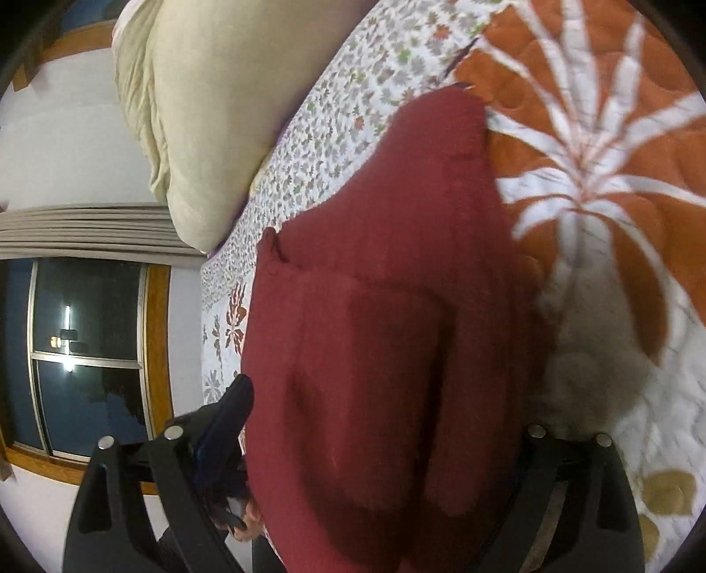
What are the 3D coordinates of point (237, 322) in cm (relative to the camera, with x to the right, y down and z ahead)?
(-22.7, 4.4, 50.2)

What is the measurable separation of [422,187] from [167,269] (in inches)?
63.85

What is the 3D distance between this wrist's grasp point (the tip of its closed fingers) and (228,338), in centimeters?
50.3

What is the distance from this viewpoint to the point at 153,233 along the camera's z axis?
1129 mm

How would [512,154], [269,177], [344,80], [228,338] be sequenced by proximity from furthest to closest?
[228,338], [269,177], [344,80], [512,154]

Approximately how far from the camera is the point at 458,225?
8.6cm

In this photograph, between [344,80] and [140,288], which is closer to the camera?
[344,80]

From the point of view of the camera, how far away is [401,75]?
117mm

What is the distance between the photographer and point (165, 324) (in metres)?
1.27

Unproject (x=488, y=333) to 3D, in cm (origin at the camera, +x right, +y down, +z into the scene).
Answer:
(4.1, 1.0, 7.4)

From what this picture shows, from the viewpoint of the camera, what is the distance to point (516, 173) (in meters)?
0.07

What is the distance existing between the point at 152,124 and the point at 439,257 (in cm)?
82.5

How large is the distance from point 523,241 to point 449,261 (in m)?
0.03

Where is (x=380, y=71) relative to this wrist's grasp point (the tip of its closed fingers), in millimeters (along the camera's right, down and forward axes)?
(18, -194, 6)

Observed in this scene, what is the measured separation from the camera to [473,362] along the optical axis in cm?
7.5

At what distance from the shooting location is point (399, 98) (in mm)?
123

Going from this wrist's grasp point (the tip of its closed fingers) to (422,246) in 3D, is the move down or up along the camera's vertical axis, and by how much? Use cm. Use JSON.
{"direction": "up", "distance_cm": 5.7}

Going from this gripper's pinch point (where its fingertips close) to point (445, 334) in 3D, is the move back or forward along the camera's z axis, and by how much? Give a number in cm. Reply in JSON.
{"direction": "back", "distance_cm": 4.3}

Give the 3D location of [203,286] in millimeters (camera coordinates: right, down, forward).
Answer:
(-540, -49, 881)

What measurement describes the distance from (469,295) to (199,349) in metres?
1.57

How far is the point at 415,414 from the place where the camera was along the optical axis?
0.283ft

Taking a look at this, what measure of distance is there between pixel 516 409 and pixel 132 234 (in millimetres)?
1610

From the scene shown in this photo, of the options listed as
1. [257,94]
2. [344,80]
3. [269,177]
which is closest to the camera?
[344,80]

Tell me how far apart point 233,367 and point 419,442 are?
0.53m

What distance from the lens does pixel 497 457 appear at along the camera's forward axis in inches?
2.41

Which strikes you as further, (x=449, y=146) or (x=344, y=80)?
(x=344, y=80)

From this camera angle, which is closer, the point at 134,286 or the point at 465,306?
the point at 465,306
